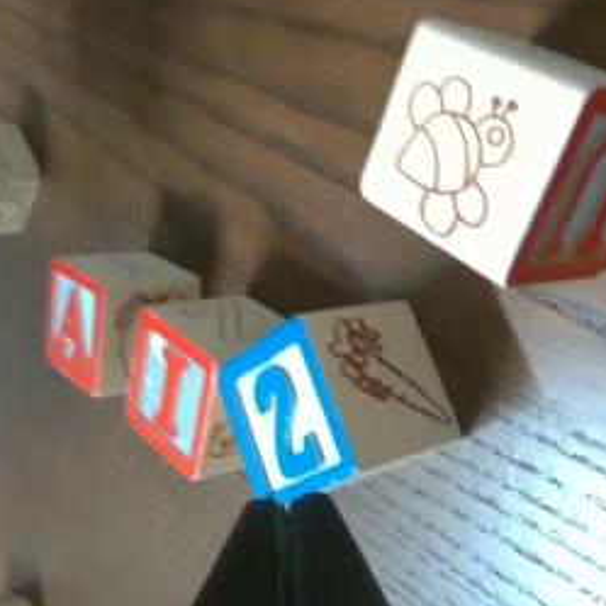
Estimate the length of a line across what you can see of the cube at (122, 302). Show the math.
Physical span ≈ 3.6 cm
Edge pixels: (122, 254), (122, 390)
Span in the image = 390 − 254 = 136 px
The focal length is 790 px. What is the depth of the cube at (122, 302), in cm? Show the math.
Distance = focal length × physical span / span in the image = 790 × 3.6 / 136 = 20.9 cm
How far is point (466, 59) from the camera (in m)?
0.109
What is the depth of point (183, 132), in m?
0.212
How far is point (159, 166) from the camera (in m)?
0.221
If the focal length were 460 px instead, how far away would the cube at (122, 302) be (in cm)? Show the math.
Distance = focal length × physical span / span in the image = 460 × 3.6 / 136 = 12.2 cm
